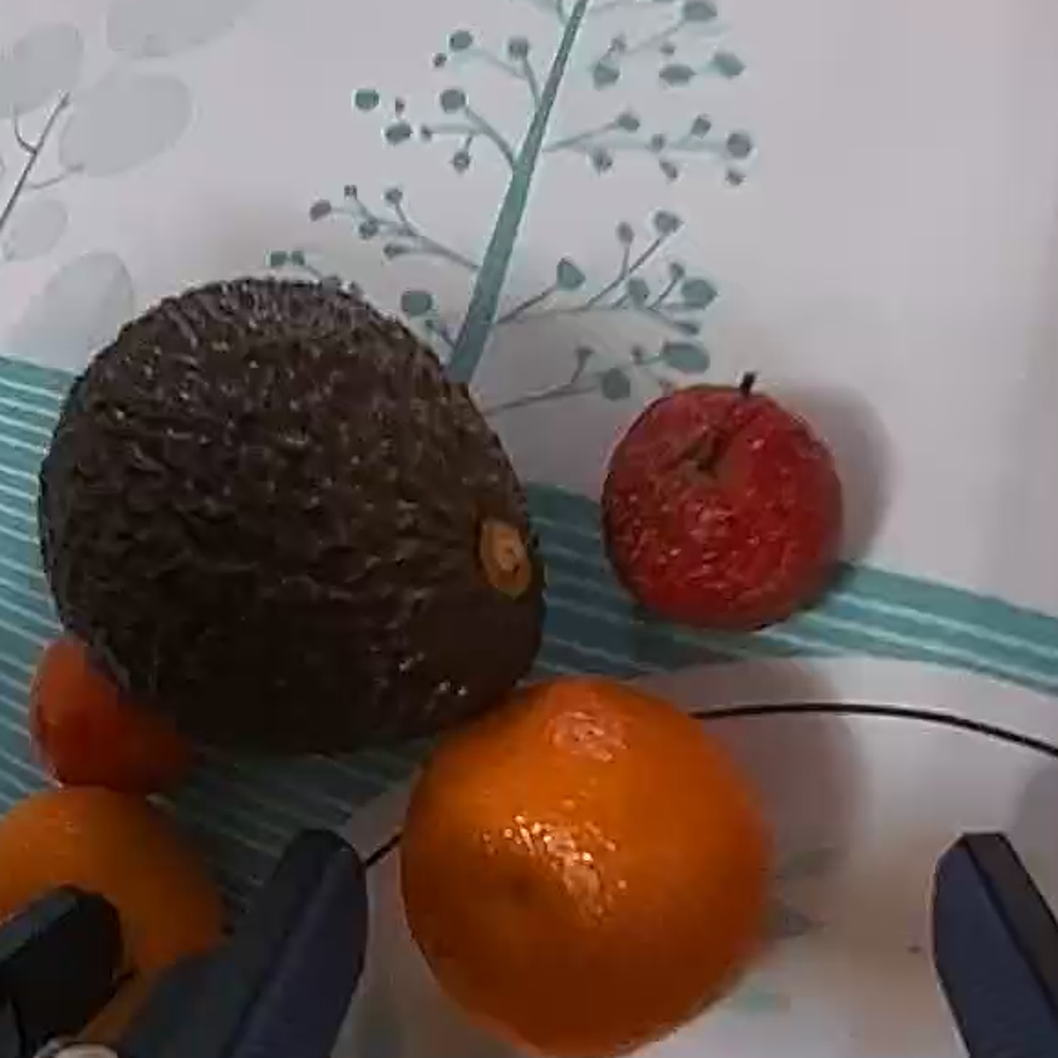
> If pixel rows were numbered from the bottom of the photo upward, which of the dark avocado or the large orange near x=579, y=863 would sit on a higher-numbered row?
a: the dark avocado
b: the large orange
a: the dark avocado
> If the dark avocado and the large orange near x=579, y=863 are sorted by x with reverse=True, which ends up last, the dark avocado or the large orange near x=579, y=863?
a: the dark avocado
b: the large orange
a: the dark avocado
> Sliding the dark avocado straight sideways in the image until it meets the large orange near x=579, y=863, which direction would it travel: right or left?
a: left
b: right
b: right
